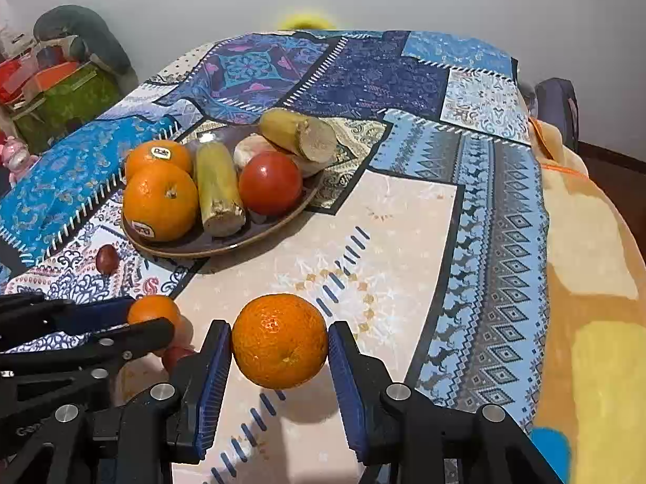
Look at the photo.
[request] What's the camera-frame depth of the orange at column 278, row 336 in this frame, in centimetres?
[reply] 11.1 centimetres.
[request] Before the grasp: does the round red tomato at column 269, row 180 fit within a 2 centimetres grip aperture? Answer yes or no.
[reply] No.
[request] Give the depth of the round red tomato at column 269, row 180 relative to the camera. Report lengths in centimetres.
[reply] 22.8 centimetres.
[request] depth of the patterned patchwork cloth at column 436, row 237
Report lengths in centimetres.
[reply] 22.1 centimetres.
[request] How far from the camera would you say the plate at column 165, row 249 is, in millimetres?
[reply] 243 millimetres.
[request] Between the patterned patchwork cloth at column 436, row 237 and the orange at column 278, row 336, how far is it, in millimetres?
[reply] 166 millimetres.
